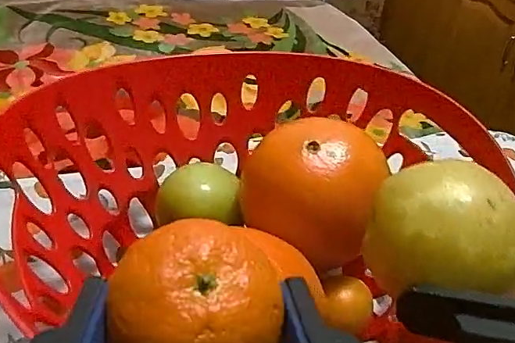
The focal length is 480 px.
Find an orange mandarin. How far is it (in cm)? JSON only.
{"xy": [195, 308], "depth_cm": 9.7}
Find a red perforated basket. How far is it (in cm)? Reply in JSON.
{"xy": [62, 148], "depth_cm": 23.8}
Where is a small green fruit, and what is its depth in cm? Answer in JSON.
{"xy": [199, 194], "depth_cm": 25.2}
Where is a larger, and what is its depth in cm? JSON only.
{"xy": [312, 187], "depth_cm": 21.0}
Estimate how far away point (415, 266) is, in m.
0.140
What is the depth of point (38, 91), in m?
0.225
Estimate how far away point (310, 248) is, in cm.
21.7
